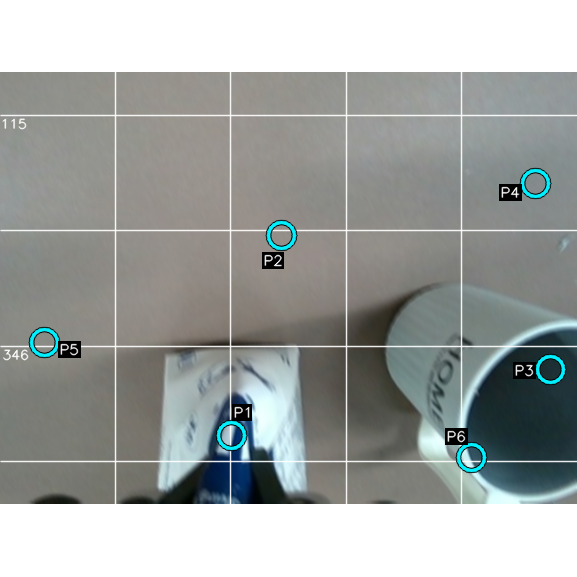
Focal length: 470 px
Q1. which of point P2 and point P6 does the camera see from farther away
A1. Point P2.

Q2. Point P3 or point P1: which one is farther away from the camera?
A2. Point P3.

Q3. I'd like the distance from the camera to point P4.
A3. About 27.8 cm.

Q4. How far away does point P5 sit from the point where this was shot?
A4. About 25.3 cm.

